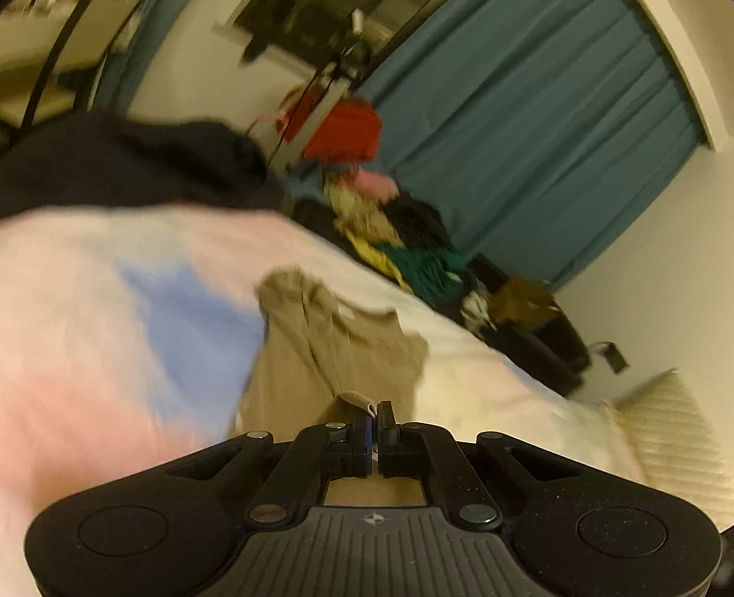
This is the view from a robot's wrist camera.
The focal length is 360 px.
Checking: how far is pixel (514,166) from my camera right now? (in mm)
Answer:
1556 mm
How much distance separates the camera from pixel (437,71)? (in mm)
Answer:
1255 mm
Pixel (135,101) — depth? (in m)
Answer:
1.300 m
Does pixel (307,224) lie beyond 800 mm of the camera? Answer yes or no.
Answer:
yes
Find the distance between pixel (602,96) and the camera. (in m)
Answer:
1.295 m
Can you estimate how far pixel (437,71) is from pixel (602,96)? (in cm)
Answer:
90.8 cm
